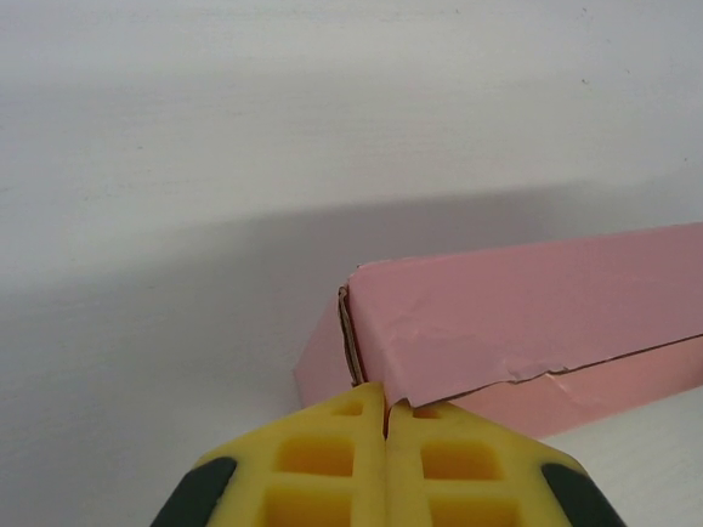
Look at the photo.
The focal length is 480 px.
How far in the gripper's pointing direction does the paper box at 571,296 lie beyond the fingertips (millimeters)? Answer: 28 millimeters
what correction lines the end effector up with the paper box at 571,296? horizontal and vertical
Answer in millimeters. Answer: Right by 42 millimeters / up by 9 millimeters
